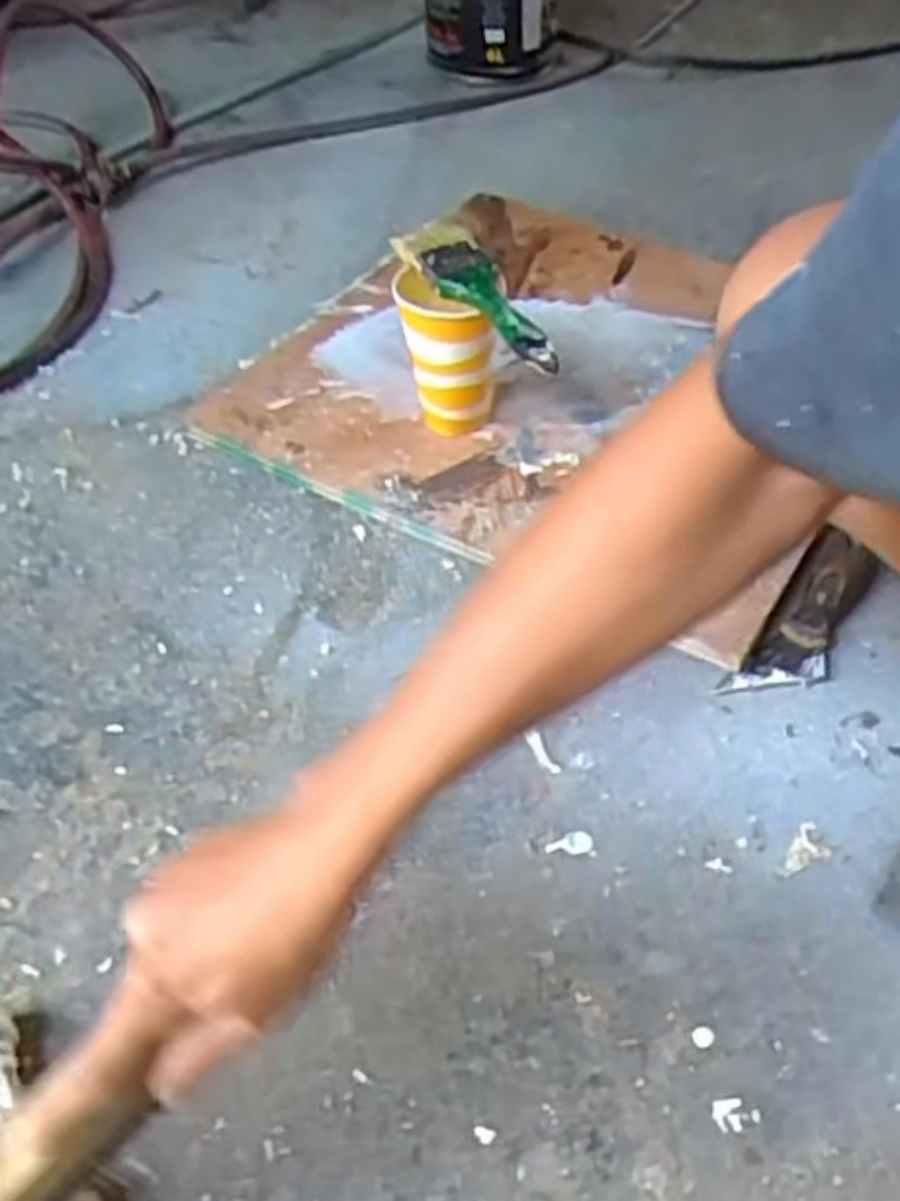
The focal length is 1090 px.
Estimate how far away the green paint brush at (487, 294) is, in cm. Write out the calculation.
Edge pixels: (414, 232), (559, 368)
True size across the line of sight ≈ 13.5 cm
Size in pixels = √((559 - 414)² + (368 - 232)²) = 199 px
Depth = focal length · true size / size in pixels = 1090 · 13.5 / 199 = 73.9 cm
